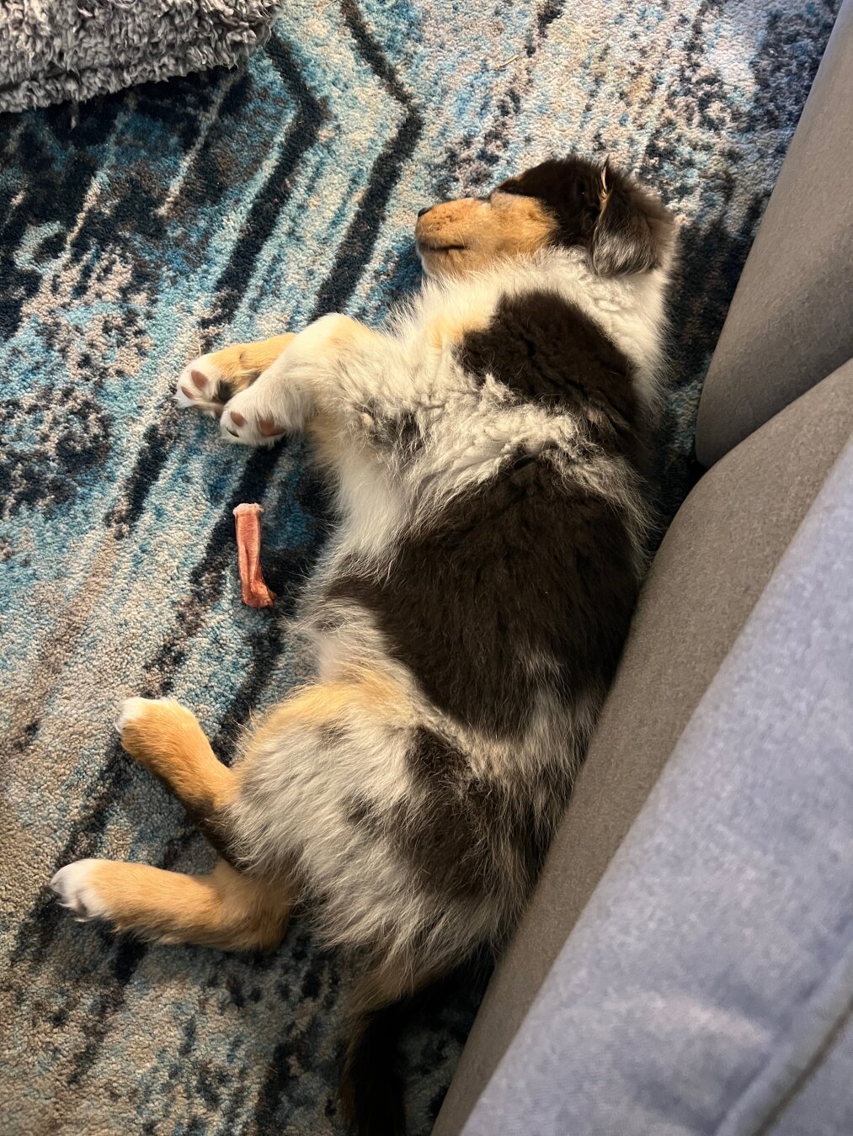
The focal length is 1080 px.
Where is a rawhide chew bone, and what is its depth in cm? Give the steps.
Location: (250, 557)
Opposite edges: (245, 505), (257, 607)
Size in pixels = √((257 − 245)² + (607 − 505)²) = 103 px
Physical size ≈ 7.3 cm
Distance from the camera = focal length × physical size / size in pixels = 1080 × 7.3 / 103 = 76.5 cm
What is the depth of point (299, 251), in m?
0.813
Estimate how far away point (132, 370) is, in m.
0.783
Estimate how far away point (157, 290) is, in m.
0.795
